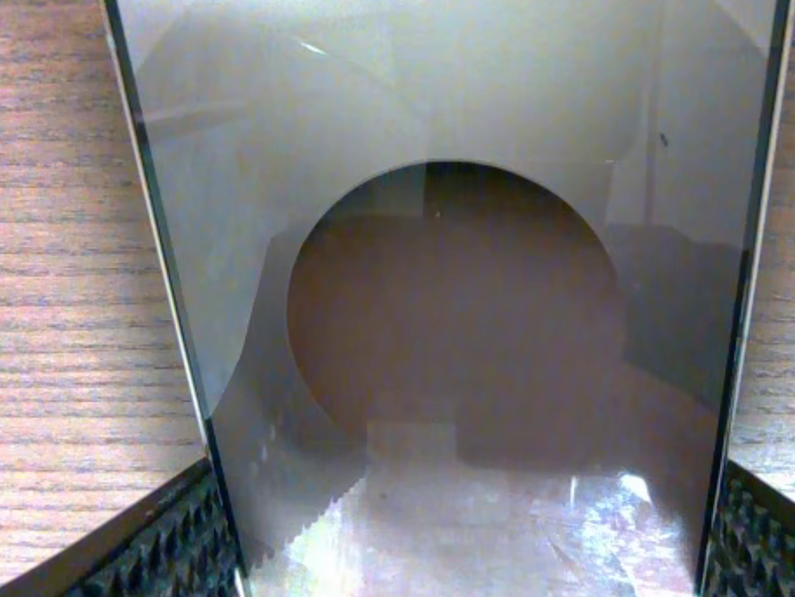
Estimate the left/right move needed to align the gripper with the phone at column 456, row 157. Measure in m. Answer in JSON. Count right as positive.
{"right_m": -0.002}
